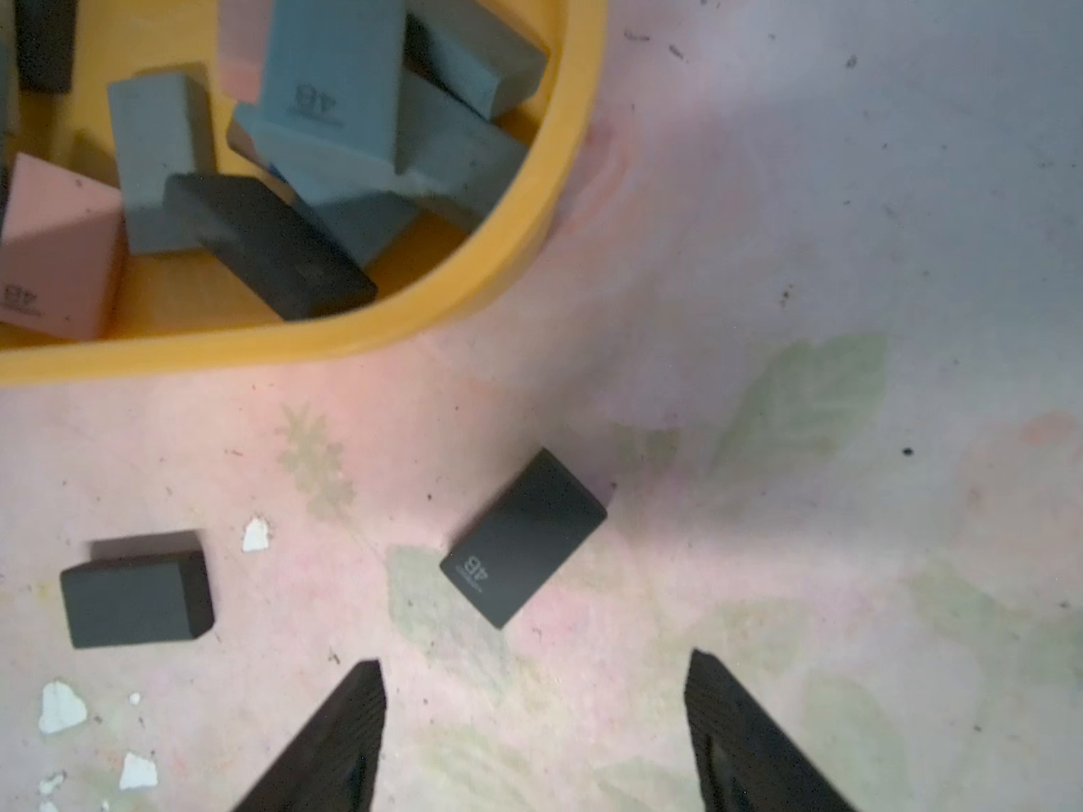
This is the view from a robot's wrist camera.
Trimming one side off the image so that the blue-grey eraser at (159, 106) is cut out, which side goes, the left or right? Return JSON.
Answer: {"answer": "left"}
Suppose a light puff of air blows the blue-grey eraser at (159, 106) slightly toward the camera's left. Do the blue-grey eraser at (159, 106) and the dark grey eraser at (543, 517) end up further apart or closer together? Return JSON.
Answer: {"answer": "further apart"}
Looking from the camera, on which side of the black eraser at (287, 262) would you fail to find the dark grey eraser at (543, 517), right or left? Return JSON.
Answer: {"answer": "left"}
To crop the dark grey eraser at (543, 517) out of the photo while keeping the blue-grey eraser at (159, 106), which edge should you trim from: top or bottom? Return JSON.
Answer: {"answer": "bottom"}
